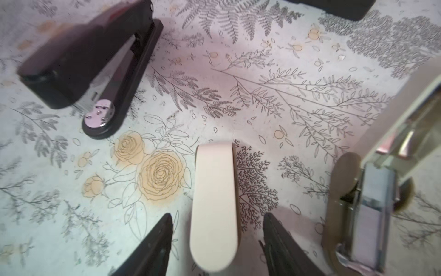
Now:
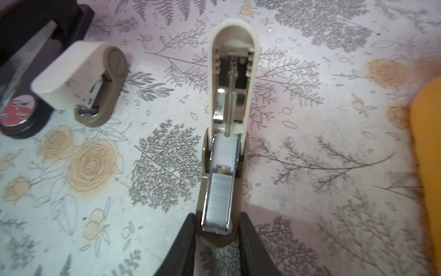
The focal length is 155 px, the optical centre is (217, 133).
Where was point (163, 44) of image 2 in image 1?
[229, 62]
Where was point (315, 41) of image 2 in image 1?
[395, 74]
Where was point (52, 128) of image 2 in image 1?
[124, 132]
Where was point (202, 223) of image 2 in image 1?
moved
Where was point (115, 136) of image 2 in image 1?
[183, 149]
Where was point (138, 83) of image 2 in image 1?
[205, 99]
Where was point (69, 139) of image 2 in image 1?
[140, 146]
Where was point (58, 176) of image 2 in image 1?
[130, 181]
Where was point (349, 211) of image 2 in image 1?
out of view
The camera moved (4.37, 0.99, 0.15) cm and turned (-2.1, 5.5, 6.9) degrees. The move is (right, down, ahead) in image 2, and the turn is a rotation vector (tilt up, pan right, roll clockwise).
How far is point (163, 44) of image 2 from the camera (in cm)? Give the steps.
Same point in image 1: (229, 62)
Lens distortion: small, but non-square pixels can throw off triangulation
Depth by eye: about 16.0 cm
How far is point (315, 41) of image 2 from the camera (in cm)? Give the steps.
Same point in image 1: (395, 74)
Lens distortion: small, but non-square pixels can throw off triangulation
Depth by eye: about 14.8 cm
